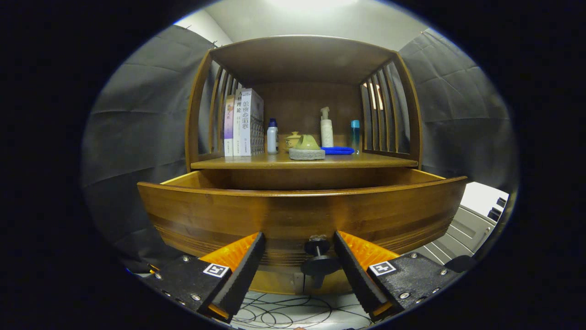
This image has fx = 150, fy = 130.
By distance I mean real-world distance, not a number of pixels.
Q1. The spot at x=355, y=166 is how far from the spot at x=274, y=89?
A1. around 530 millimeters

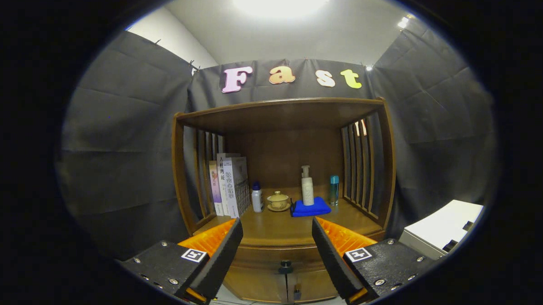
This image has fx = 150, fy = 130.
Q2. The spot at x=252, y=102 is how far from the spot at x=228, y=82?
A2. around 1109 millimeters

